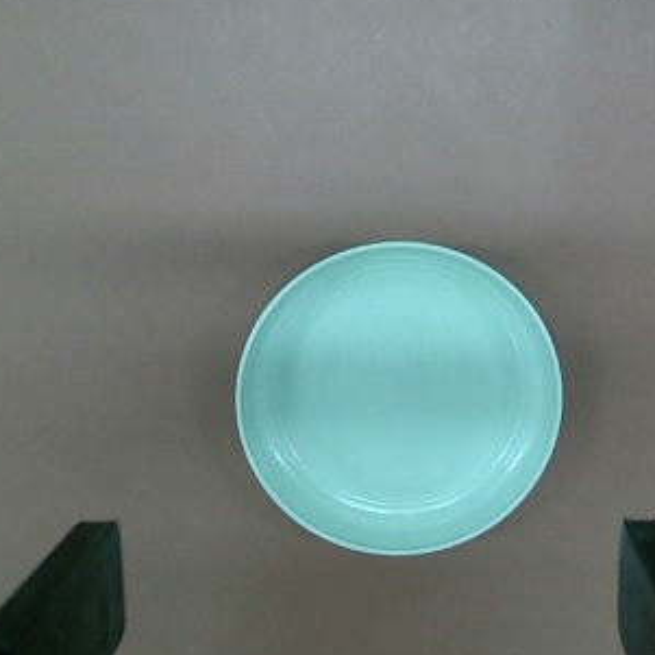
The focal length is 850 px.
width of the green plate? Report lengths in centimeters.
19.8 cm
